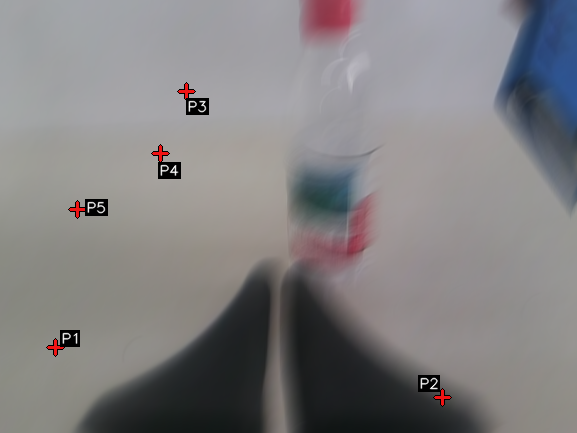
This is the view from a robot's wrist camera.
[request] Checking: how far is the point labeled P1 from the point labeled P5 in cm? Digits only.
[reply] 21.8
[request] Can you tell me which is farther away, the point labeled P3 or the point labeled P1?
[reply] point labeled P3
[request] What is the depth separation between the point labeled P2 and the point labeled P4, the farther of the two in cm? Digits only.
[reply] 60.0
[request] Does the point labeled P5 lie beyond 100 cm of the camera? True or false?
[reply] False
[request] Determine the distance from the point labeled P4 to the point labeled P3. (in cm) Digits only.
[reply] 10.4
